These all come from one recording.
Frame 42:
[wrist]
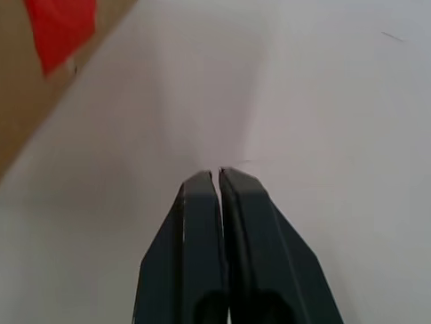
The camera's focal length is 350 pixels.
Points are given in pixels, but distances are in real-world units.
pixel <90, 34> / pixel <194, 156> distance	7.9 cm
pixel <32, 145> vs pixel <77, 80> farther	Pixel <77, 80>
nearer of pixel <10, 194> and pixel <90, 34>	Pixel <10, 194>
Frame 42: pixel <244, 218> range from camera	6.9 cm
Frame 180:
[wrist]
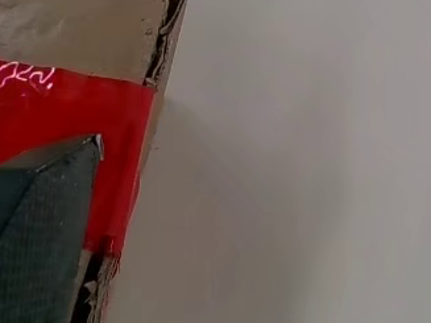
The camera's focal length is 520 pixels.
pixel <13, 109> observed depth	13.4 cm
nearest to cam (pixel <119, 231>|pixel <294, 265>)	Pixel <119, 231>
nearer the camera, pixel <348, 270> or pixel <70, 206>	Pixel <70, 206>
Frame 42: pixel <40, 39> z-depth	12.6 cm
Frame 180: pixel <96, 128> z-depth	13.4 cm
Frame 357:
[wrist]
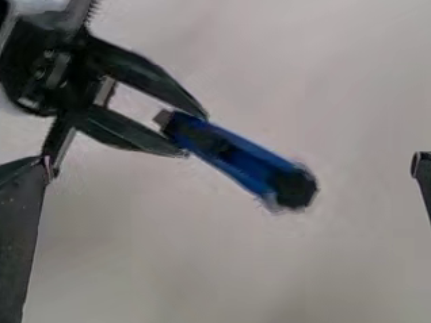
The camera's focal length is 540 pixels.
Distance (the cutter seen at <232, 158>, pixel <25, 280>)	13.6 cm
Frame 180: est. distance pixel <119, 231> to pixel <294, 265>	8.8 cm
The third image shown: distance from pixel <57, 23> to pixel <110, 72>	3.3 cm
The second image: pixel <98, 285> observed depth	11.1 cm
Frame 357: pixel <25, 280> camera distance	9.0 cm
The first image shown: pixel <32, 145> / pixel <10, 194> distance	2.4 cm
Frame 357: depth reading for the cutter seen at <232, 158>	21.9 cm
